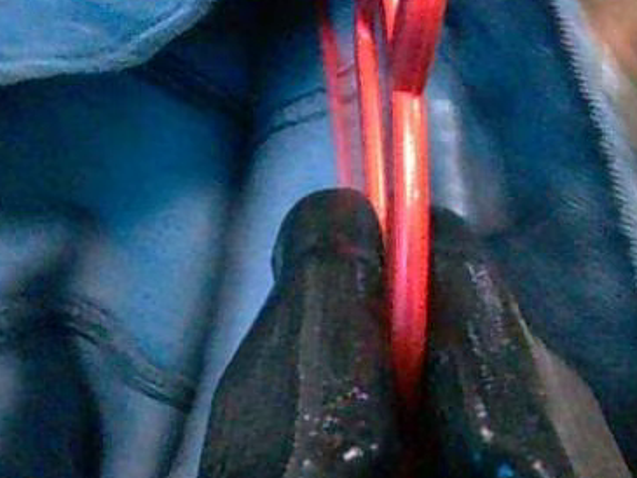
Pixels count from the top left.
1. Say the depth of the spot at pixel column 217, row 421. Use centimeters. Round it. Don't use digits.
Seven centimetres
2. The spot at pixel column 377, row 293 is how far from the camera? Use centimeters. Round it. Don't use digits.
Seven centimetres
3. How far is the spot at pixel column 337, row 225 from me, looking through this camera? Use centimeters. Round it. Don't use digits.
Eight centimetres
